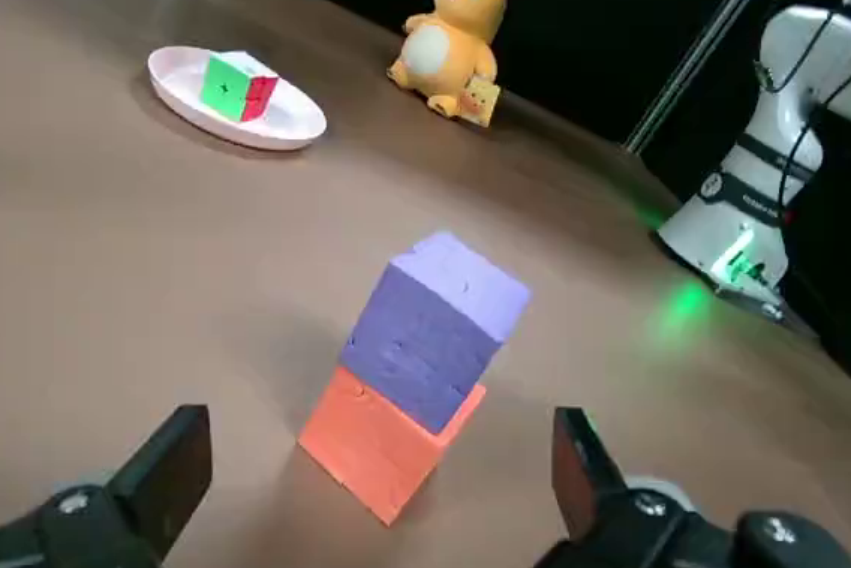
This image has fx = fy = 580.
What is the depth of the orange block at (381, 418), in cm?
27.1
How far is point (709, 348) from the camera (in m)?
0.667
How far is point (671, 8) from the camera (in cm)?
137.1
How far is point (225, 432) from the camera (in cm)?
28.7
